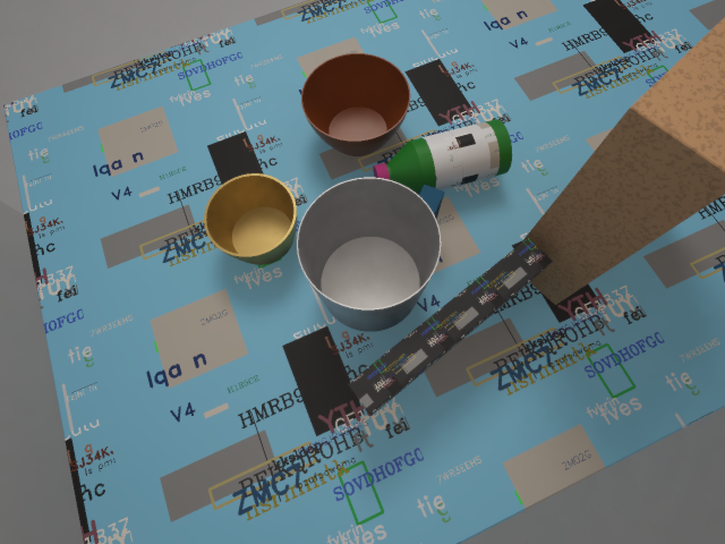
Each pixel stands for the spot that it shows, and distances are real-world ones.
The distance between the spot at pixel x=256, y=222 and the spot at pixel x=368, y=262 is 14.5 centimeters.
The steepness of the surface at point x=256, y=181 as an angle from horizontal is 81 degrees.
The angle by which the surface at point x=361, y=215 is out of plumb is 3 degrees.
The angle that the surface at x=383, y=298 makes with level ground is 0 degrees.
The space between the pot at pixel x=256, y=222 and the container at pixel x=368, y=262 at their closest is 3.1 centimeters.
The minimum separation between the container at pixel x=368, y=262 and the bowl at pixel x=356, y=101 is 8.5 centimeters.
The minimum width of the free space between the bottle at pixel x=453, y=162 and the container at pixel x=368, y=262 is 4.5 centimeters.
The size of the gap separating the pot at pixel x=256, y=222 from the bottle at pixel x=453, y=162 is 9.9 centimeters.
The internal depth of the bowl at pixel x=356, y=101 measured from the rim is 6.3 centimeters.
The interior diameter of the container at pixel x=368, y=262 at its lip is 12.5 centimeters.
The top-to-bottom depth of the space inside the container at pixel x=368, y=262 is 11.8 centimeters.
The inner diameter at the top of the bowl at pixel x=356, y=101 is 12.5 centimeters.
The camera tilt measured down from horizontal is 70 degrees.
